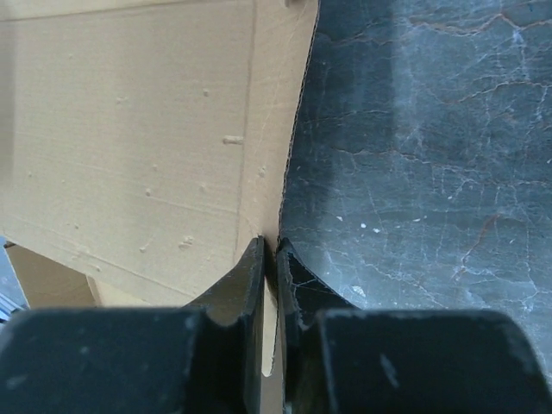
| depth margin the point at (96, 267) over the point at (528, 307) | 95mm |
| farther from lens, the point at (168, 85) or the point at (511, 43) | the point at (168, 85) |
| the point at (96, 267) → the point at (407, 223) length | 225mm |
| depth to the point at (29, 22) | 235mm |
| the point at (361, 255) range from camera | 195mm |
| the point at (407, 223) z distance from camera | 173mm |
